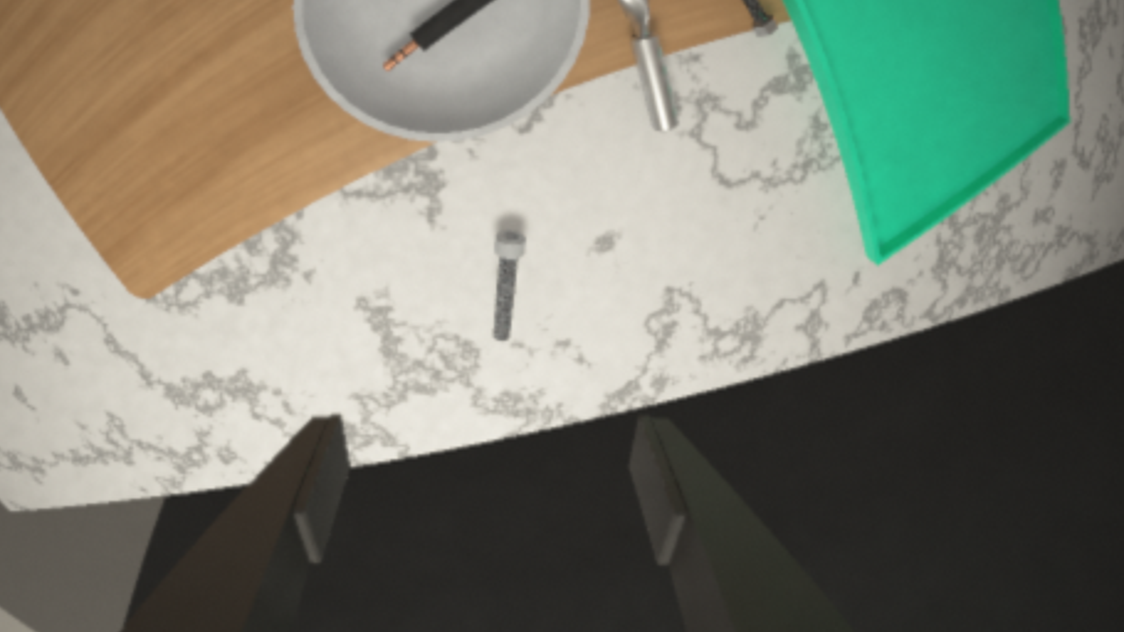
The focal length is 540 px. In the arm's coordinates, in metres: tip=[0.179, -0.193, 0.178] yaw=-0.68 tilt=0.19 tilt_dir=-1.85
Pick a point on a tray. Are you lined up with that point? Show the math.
Tray: at (932, 48)
Spot straight below the gripper: (468, 192)
Error right in the picture ≈ 0.207 m
Error up in the picture ≈ 0.089 m
Picture right, in the arm's axes = (cos(yaw), sin(yaw)) = (cos(-0.68), sin(-0.68)) = (0.778, -0.629)
Picture up, in the arm's axes = (-sin(yaw), cos(yaw)) = (0.629, 0.778)
Move = error right * picture right + error up * picture up = 0.207 * (0.778, -0.629) + 0.089 * (0.629, 0.778) = (0.217, -0.061) m
Target = tip + move = (0.179, -0.193) + (0.217, -0.061) = (0.396, -0.254) m
Distance to move = sqrt(0.217^2 + (-0.061)^2) = 0.225 m
Lined up (within 0.02 m)? 0.225 >= 0.02, so no
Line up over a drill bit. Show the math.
Drill bit: at (638, 20)
Spot straight below the gripper: (468, 192)
Error right in the picture ≈ 0.058 m
Error up in the picture ≈ 0.070 m
Picture right, in the arm's axes = (cos(yaw), sin(yaw)) = (cos(-0.68), sin(-0.68)) = (0.778, -0.629)
Picture up, in the arm's axes = (-sin(yaw), cos(yaw)) = (0.629, 0.778)
Move = error right * picture right + error up * picture up = 0.058 * (0.778, -0.629) + 0.070 * (0.629, 0.778) = (0.089, 0.018) m
Target = tip + move = (0.179, -0.193) + (0.089, 0.018) = (0.268, -0.175) m
Distance to move = sqrt(0.089^2 + 0.018^2) = 0.091 m
Lined up before moving (within 0.02 m)? 0.091 >= 0.02, so no
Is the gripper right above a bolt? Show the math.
Bolt: at (505, 280)
Spot straight below the gripper: (468, 192)
Error right in the picture ≈ 0.014 m
Error up in the picture ≈ -0.035 m
Picture right, in the arm's axes = (cos(yaw), sin(yaw)) = (cos(-0.68), sin(-0.68)) = (0.778, -0.629)
Picture up, in the arm's axes = (-sin(yaw), cos(yaw)) = (0.629, 0.778)
Move = error right * picture right + error up * picture up = 0.014 * (0.778, -0.629) + (-0.035) * (0.629, 0.778) = (-0.011, -0.036) m
Target = tip + move = (0.179, -0.193) + (-0.011, -0.036) = (0.168, -0.229) m
Distance to move = sqrt((-0.011)^2 + (-0.036)^2) = 0.038 m
Lined up (within 0.02 m)? 0.038 >= 0.02, so no
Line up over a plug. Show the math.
Plug: at (453, 16)
Spot straight below the gripper: (468, 192)
Error right in the picture ≈ -0.005 m
Error up in the picture ≈ 0.069 m
Picture right, in the arm's axes = (cos(yaw), sin(yaw)) = (cos(-0.68), sin(-0.68)) = (0.778, -0.629)
Picture up, in the arm's axes = (-sin(yaw), cos(yaw)) = (0.629, 0.778)
Move = error right * picture right + error up * picture up = -0.005 * (0.778, -0.629) + 0.069 * (0.629, 0.778) = (0.040, 0.057) m
Target = tip + move = (0.179, -0.193) + (0.040, 0.057) = (0.219, -0.136) m
Distance to move = sqrt(0.040^2 + 0.057^2) = 0.070 m
Lined up before moving (within 0.02 m)? 0.070 >= 0.02, so no
